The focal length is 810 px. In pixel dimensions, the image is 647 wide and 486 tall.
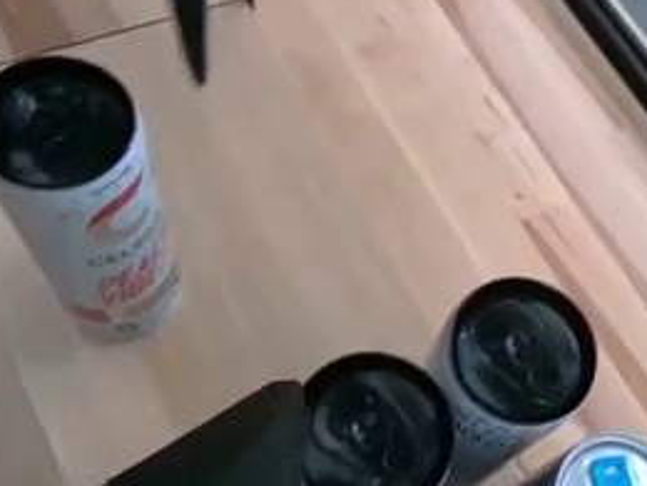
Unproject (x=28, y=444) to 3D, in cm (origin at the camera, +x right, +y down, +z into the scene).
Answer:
(-15.0, 10.5, 45.0)

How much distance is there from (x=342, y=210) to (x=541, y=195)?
15.1 centimetres

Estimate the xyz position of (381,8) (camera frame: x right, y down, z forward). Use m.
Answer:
(0.045, -0.170, 0.596)

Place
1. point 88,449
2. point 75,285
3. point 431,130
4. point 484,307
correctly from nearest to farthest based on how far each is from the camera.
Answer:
point 484,307 < point 75,285 < point 88,449 < point 431,130

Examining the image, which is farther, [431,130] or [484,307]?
[431,130]

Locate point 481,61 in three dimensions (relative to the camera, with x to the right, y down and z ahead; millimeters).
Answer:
(116, -132, 581)

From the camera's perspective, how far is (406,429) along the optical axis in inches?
10.27

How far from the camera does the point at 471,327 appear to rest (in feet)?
0.919

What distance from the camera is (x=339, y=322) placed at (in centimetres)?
44.1

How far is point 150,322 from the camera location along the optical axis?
42.6cm

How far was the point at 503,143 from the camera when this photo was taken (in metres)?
0.551

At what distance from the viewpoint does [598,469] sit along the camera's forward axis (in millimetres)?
278

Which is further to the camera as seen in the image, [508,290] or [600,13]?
[600,13]

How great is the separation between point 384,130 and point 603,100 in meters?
0.167

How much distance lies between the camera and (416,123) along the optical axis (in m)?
0.554

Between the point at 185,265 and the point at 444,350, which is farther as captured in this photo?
the point at 185,265

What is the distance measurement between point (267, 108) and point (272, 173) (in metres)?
0.045

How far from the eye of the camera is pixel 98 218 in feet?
1.038

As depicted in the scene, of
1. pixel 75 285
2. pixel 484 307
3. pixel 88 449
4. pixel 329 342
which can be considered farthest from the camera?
pixel 329 342

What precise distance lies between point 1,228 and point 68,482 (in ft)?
0.455

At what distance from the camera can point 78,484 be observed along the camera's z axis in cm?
40.0

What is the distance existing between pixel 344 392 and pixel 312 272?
0.190 m
